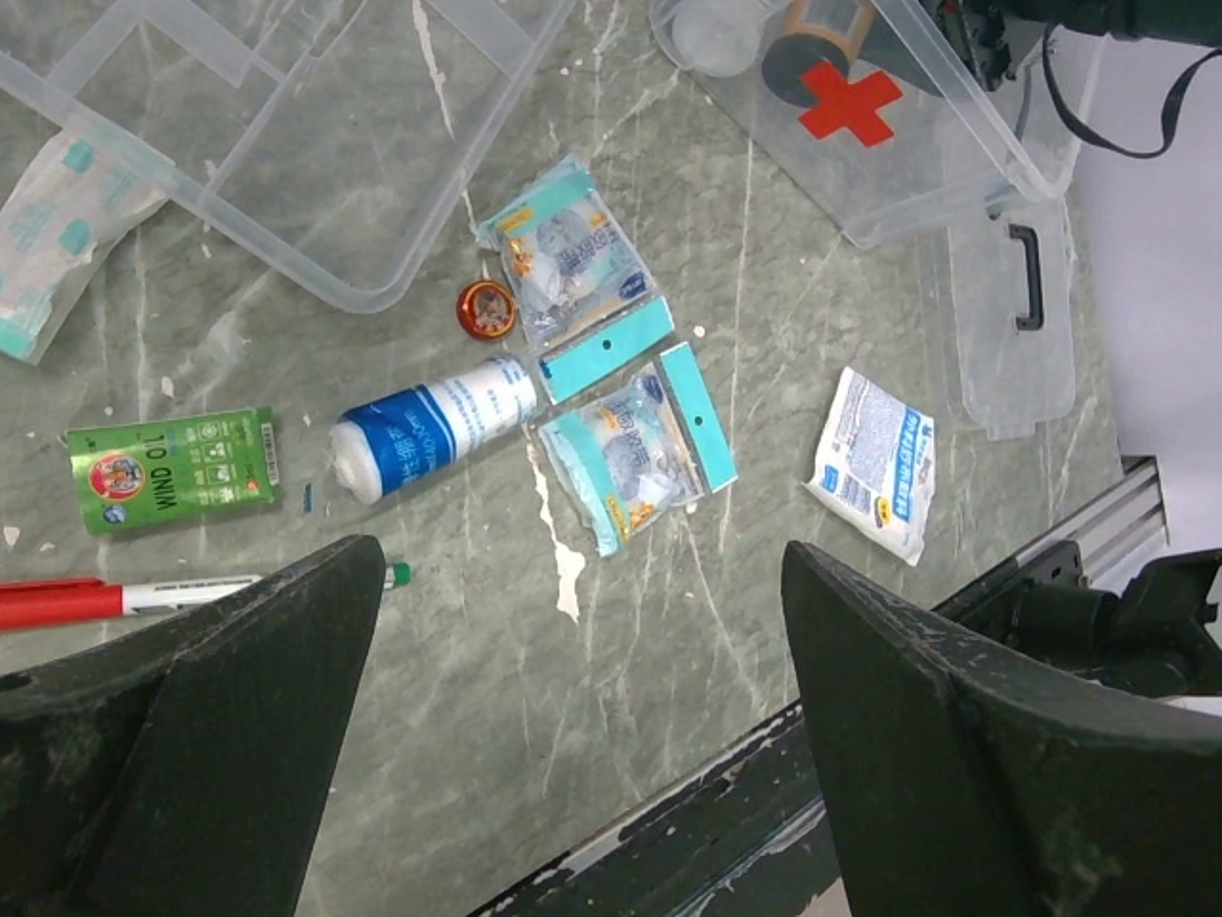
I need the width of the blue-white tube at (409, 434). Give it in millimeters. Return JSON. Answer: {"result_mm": 33}
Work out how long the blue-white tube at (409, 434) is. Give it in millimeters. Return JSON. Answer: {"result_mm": 85}
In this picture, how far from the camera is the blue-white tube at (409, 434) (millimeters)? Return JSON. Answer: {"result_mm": 284}
